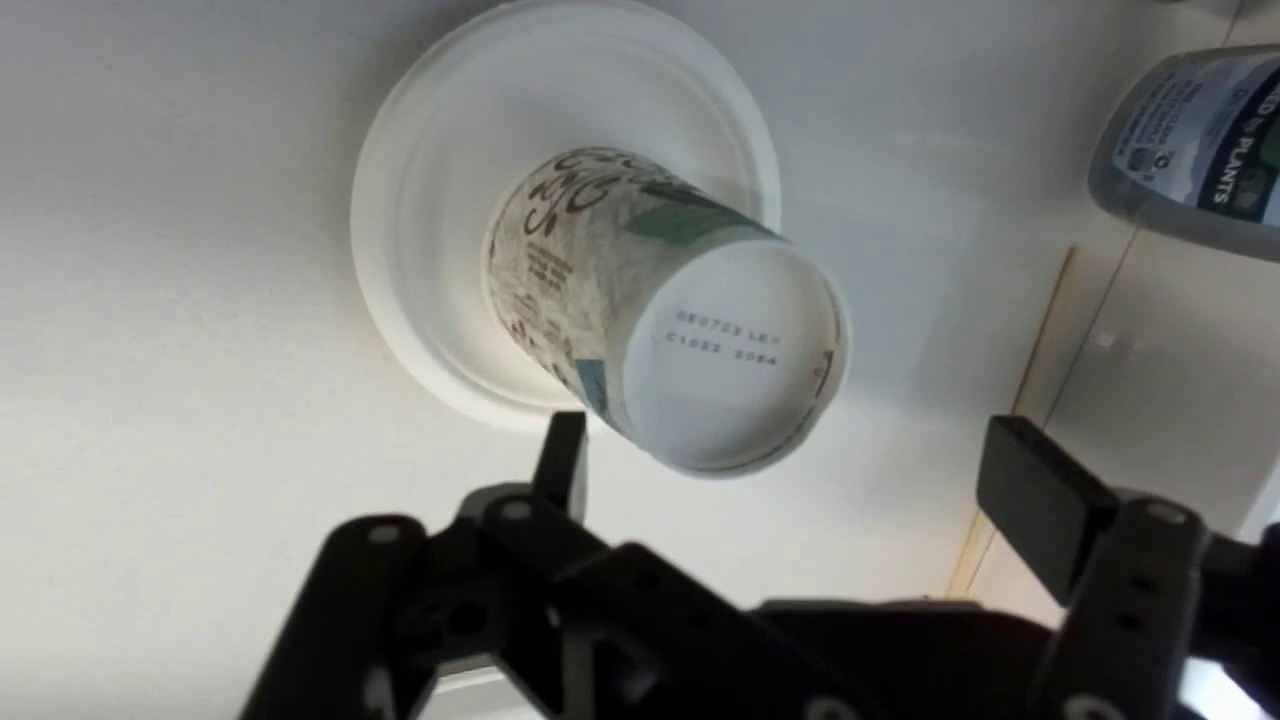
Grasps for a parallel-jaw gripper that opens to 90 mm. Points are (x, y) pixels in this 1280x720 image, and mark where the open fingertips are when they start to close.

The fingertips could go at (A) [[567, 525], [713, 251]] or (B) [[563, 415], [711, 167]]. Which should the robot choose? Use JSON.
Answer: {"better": "B", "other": "finger_hits_object"}

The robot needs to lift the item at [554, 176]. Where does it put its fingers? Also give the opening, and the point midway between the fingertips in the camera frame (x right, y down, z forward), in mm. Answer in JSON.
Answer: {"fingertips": [[601, 460], [772, 176]], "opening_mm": 90, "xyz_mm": [11, -11, 199]}

